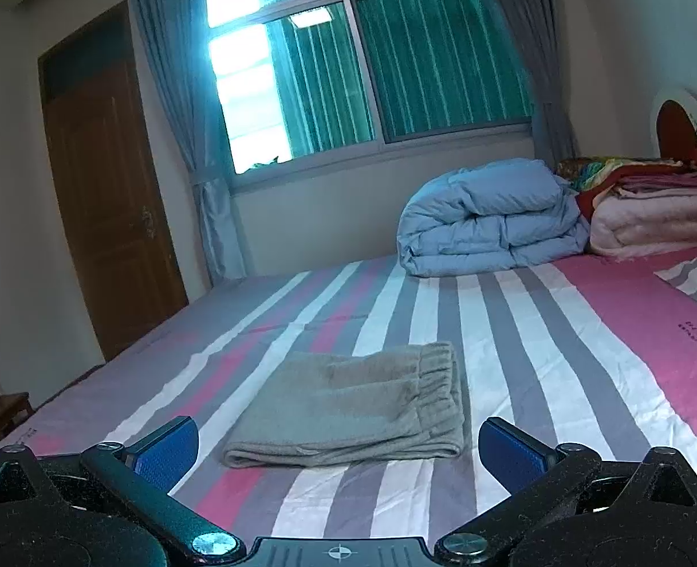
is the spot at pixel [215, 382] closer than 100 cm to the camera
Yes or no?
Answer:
yes
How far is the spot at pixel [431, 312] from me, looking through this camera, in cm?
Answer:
87.5 cm
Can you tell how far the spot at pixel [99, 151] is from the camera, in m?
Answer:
2.184 m
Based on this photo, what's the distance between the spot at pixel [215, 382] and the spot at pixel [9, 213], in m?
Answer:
2.329 m
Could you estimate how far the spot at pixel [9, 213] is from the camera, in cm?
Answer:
202.5 cm
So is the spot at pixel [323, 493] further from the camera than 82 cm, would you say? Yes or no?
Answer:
no
